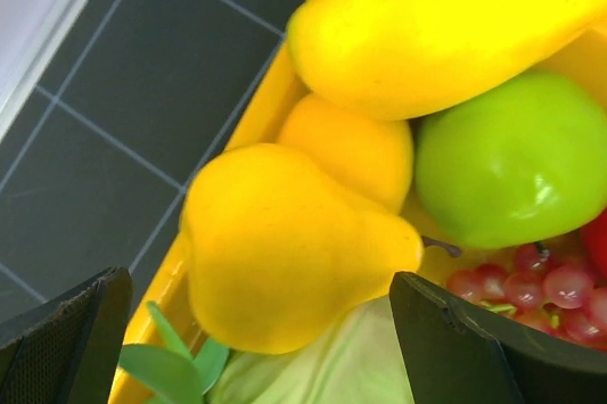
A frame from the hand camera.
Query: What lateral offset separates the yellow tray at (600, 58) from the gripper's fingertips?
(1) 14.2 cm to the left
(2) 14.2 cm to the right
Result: (2) 14.2 cm to the right
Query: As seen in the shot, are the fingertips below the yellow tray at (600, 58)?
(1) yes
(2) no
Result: (1) yes
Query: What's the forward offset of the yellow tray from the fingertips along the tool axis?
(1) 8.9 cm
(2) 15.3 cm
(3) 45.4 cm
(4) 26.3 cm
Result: (1) 8.9 cm
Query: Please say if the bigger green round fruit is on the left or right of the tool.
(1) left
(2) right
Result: (2) right
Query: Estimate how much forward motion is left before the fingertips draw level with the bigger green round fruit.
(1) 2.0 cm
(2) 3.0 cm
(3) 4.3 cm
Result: (3) 4.3 cm
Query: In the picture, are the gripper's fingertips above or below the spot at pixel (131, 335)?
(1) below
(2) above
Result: (2) above
